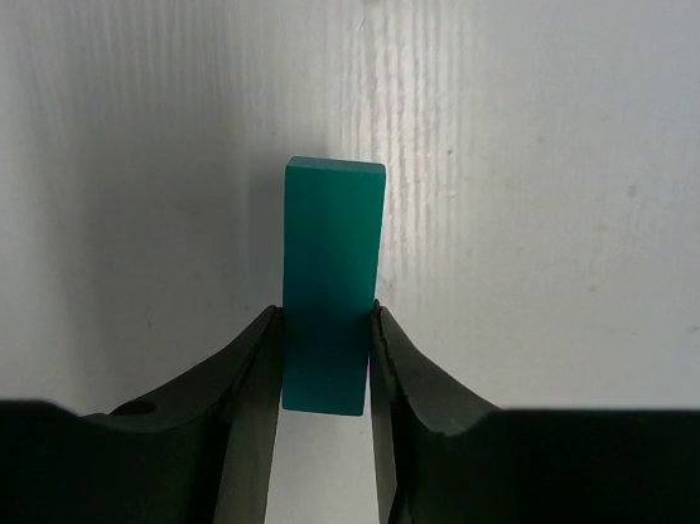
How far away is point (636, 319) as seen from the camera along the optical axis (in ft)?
0.668

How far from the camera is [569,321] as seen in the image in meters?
0.200

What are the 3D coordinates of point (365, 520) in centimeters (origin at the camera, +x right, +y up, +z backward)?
(0.7, -11.3, -21.4)

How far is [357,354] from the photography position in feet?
0.464

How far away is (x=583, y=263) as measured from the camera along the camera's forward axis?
0.194 m

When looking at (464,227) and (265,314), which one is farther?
(464,227)

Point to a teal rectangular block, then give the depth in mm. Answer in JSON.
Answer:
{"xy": [332, 286], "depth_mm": 134}

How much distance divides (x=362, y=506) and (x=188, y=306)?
0.115 m

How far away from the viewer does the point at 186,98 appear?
0.162m

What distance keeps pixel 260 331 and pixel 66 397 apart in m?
0.114

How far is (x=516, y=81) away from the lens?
0.567 ft

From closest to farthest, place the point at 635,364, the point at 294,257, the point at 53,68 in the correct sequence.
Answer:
1. the point at 294,257
2. the point at 53,68
3. the point at 635,364

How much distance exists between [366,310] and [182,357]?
0.086 metres

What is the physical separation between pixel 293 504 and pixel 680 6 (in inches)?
9.50

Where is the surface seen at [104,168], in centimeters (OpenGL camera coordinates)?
(-8.3, 3.2, -16.5)

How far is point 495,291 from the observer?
0.193 metres

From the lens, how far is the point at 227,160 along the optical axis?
0.554 feet

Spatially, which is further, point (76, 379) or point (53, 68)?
point (76, 379)
